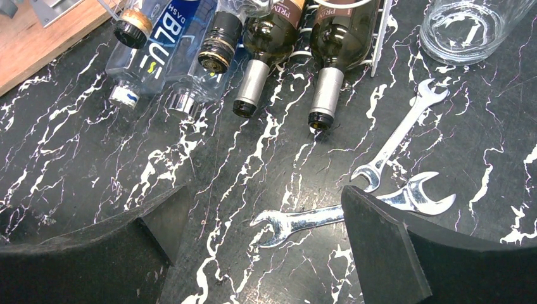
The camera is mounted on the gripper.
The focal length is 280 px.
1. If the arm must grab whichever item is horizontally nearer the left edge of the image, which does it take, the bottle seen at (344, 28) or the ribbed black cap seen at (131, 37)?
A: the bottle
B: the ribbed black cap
B
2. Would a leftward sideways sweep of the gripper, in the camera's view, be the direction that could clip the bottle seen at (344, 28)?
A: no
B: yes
A
